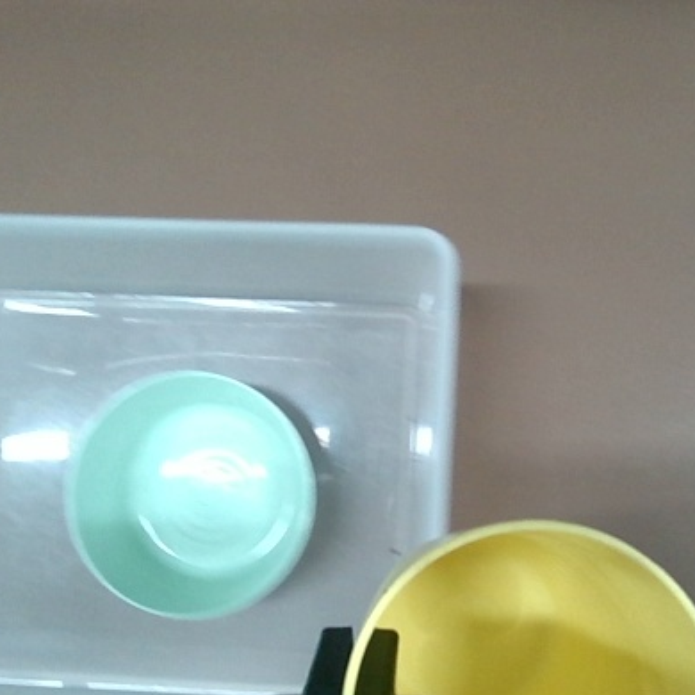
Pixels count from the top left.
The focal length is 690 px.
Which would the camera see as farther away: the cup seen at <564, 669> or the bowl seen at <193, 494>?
bowl

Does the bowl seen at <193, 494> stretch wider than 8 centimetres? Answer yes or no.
yes

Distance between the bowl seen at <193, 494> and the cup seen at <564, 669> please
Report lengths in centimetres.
24.7

